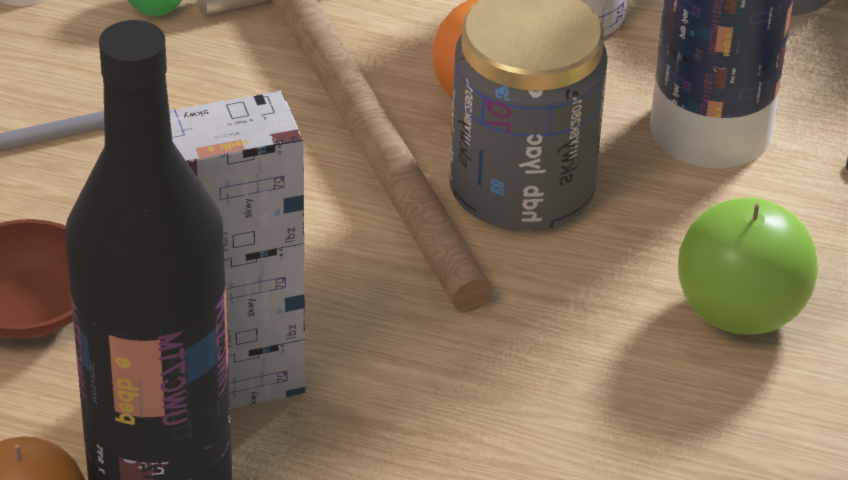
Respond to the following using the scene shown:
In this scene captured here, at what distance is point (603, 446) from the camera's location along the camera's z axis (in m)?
1.40

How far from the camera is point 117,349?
124.8cm

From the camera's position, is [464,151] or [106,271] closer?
[106,271]

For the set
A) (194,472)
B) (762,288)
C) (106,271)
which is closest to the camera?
(106,271)

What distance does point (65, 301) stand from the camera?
1.46 metres

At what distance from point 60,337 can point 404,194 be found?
0.22 metres

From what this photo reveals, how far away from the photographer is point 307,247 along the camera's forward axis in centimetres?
150.8

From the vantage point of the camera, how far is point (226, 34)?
1653 mm

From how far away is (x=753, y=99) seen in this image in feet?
5.04

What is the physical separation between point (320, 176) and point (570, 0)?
190 mm

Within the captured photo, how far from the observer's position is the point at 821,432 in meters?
1.41

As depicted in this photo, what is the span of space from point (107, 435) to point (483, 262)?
29.6cm

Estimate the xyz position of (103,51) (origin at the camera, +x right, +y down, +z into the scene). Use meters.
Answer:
(-0.144, -0.085, 1.158)

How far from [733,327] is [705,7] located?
192 millimetres

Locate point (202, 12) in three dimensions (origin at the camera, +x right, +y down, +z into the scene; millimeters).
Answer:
(-143, -147, 1666)

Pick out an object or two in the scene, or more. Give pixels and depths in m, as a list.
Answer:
- bottle (148, 285): 1.217 m

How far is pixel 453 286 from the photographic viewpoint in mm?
1458

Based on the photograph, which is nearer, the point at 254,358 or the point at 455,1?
the point at 254,358
